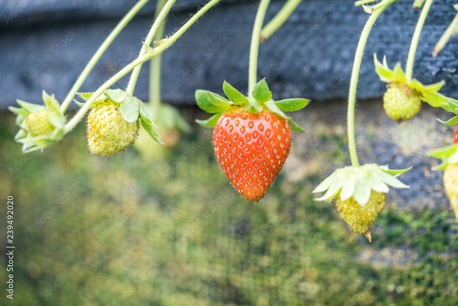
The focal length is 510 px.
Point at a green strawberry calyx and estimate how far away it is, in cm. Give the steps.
Location: (248, 103)
Endpoints: (195, 100), (306, 104)
Span in pixels = sqrt((306 - 195)**2 + (104 - 100)**2) = 111 px
Real span ~ 4.4 cm
Depth = focal length * real span / span in pixels = 510 * 4.4 / 111 = 20.2 cm
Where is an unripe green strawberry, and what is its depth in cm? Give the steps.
Location: (109, 130)
Endpoints: (97, 104), (119, 152)
Span in pixels = sqrt((119 - 97)**2 + (152 - 104)**2) = 53 px
Real span ~ 1.9 cm
Depth = focal length * real span / span in pixels = 510 * 1.9 / 53 = 18.3 cm
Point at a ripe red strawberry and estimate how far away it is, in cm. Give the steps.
Location: (251, 149)
Endpoints: (248, 113), (254, 201)
Span in pixels = sqrt((254 - 248)**2 + (201 - 113)**2) = 88 px
Real span ~ 3.5 cm
Depth = focal length * real span / span in pixels = 510 * 3.5 / 88 = 20.3 cm
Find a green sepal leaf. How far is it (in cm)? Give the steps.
Location: (292, 104)
Endpoints: (276, 105), (308, 102)
Span in pixels = sqrt((308 - 276)**2 + (105 - 102)**2) = 32 px
Real span ~ 1.3 cm
Depth = focal length * real span / span in pixels = 510 * 1.3 / 32 = 20.7 cm
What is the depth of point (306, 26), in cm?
25.4
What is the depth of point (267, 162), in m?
0.197
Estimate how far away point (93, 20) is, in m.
0.301
